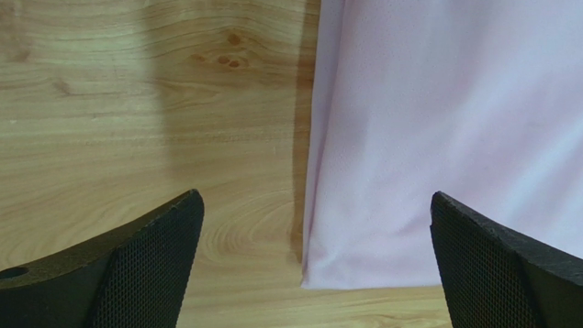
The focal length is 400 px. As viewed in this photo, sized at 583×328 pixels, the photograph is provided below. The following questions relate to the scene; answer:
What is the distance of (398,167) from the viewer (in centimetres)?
20.3

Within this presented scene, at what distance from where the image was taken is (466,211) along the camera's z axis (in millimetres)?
117

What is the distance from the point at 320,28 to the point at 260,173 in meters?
0.082

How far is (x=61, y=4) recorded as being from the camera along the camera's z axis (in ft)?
0.551

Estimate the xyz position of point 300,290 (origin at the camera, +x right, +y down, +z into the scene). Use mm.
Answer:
(6, 82, 259)

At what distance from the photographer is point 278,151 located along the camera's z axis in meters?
0.214

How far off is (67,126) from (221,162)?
73 mm

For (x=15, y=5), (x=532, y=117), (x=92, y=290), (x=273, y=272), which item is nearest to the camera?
(x=92, y=290)

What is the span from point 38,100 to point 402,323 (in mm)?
268

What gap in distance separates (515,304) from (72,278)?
0.292ft

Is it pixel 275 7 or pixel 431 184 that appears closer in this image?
pixel 275 7

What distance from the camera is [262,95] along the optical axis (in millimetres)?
200

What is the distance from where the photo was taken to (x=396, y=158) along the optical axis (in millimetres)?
200

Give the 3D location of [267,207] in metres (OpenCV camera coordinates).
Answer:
(-0.013, 0.025, 0.228)

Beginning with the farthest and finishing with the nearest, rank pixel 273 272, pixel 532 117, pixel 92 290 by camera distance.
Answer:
pixel 273 272, pixel 532 117, pixel 92 290

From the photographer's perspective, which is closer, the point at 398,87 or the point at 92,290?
the point at 92,290

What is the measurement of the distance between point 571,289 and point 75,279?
0.088 meters

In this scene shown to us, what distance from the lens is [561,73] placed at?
19.1 centimetres

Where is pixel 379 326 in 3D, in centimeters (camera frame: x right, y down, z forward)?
(6.5, 11.9, 28.8)

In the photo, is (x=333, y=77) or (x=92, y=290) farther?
(x=333, y=77)

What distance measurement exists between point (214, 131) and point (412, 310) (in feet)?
0.644

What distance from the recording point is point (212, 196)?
219 millimetres

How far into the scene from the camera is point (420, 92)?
187 millimetres
